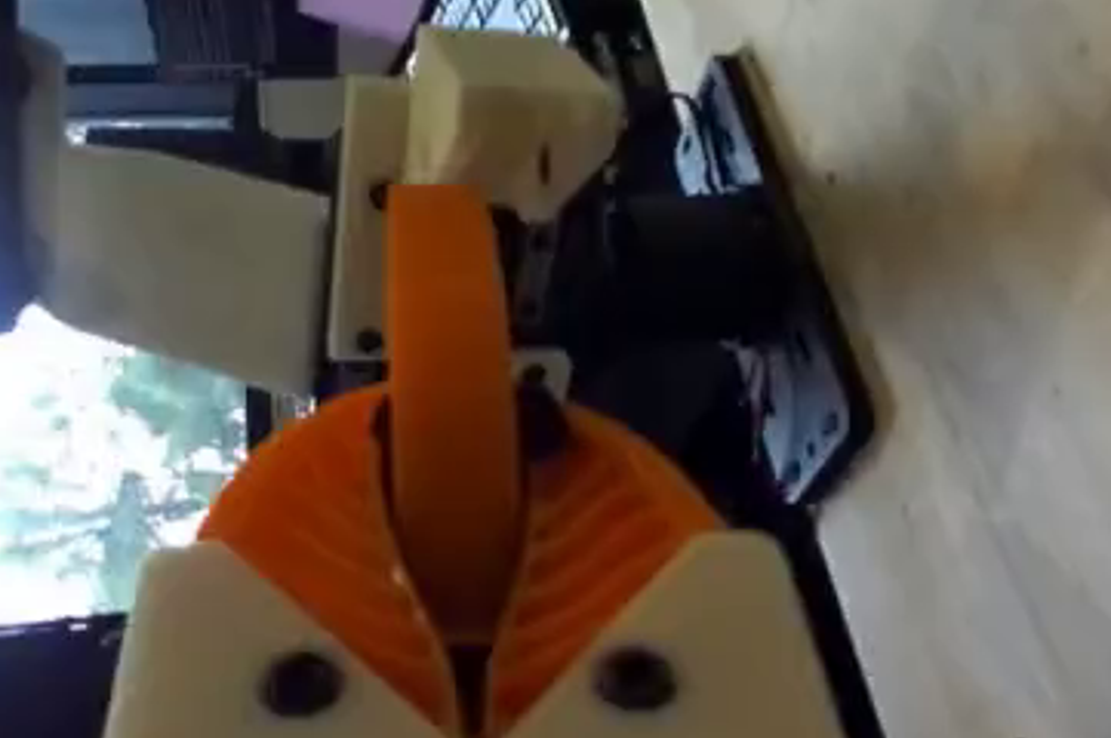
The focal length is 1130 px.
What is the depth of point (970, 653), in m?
0.353
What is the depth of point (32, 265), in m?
0.339
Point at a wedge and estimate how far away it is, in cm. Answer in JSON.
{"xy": [509, 112], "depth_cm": 25.0}
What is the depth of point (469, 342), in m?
0.182
